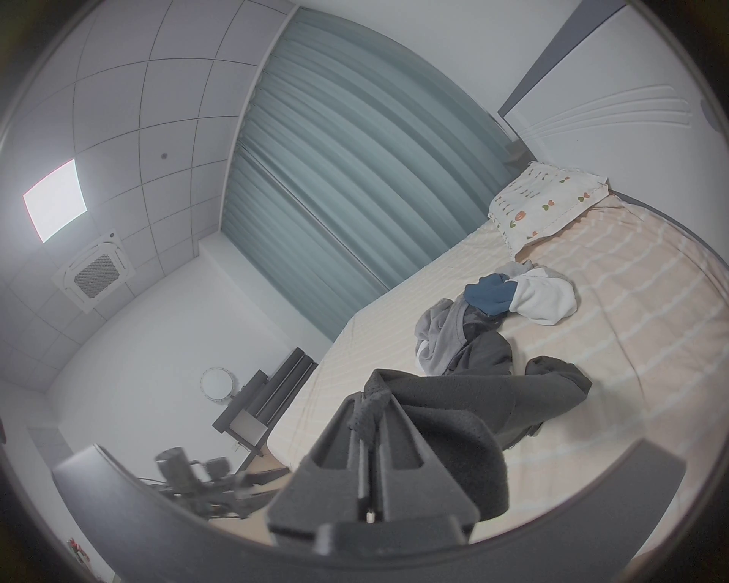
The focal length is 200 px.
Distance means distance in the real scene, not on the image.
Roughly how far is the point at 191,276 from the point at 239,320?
114.6cm

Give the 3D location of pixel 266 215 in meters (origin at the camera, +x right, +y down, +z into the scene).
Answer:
(-1.238, -0.976, 2.258)

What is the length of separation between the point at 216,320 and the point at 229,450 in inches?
76.85

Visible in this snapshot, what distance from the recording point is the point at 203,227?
97.00 inches

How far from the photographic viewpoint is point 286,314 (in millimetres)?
3011

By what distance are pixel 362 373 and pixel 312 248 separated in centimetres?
174.1

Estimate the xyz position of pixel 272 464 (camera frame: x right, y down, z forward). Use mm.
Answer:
(-1271, 2403, 2028)

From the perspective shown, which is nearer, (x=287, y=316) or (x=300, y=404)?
(x=300, y=404)

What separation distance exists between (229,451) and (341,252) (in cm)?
310.8

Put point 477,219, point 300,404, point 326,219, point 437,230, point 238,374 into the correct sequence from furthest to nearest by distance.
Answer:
point 238,374, point 326,219, point 437,230, point 477,219, point 300,404

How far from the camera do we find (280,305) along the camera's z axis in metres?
3.020

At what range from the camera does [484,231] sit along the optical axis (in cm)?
99.8

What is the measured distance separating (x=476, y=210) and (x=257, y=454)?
3780 mm

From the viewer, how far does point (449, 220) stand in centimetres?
147.1

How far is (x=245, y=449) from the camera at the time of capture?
6.728 ft

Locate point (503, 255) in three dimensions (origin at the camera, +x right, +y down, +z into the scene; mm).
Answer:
(556, -145, 678)

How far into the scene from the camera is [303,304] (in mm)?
3002

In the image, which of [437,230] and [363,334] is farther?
[437,230]

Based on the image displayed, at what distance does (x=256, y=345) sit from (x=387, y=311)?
8.248 ft

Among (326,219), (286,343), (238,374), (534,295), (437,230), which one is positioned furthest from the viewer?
(286,343)

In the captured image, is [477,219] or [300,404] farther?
[477,219]

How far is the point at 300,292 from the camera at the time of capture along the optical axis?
2858 millimetres

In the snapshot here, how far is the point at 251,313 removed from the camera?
9.816ft
